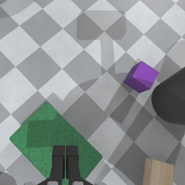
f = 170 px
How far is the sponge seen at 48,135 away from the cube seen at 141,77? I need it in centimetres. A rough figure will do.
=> Just about 15 centimetres.
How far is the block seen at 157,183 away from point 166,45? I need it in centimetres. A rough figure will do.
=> Just about 21 centimetres.
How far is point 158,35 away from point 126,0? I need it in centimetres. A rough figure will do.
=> Just about 8 centimetres.
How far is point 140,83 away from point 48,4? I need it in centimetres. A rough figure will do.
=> Just about 19 centimetres.
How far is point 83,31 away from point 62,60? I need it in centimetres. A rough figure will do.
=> Just about 6 centimetres.
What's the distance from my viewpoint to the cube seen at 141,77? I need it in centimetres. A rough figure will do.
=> 25 centimetres.
